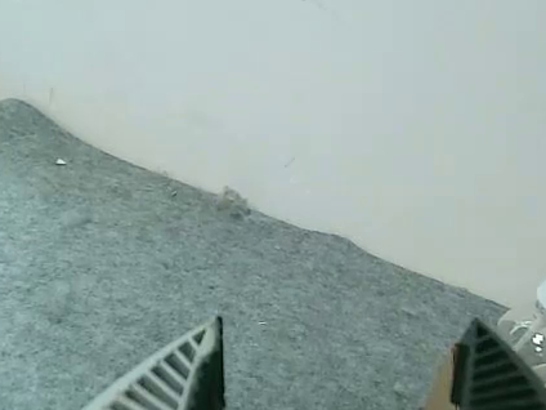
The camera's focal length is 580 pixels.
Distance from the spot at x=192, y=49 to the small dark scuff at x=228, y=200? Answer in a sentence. The Euclidean distance from the small dark scuff at x=228, y=200 to the spot at x=192, y=49 measures 0.129 m.
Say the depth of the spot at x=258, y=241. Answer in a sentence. Looking through the camera, the spot at x=258, y=241 is about 0.473 m away.
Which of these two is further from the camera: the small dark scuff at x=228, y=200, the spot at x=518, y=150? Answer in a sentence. From the camera's viewpoint, the farther of the small dark scuff at x=228, y=200 and the spot at x=518, y=150 is the small dark scuff at x=228, y=200.
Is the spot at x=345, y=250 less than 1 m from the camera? Yes.
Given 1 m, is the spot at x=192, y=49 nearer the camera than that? Yes.
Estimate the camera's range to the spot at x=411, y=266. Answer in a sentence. From the viewpoint of this photo, the spot at x=411, y=266 is 0.490 m away.
